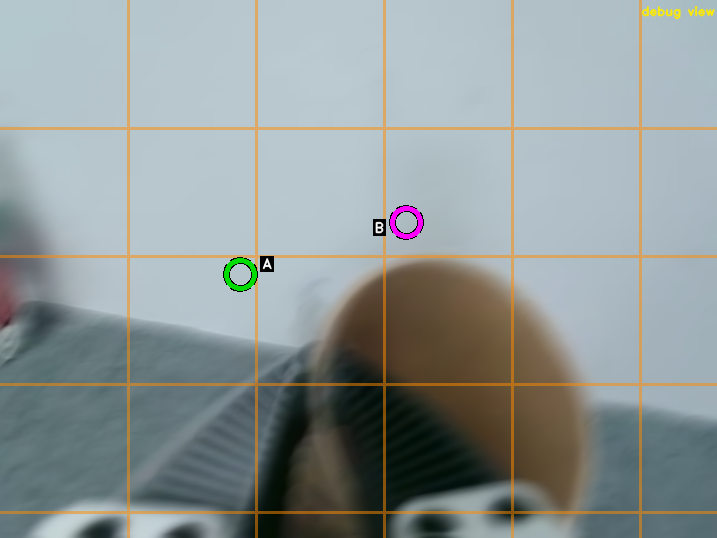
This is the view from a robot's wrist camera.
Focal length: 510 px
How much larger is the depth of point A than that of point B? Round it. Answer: 5 centimetres
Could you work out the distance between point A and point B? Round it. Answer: 13 centimetres
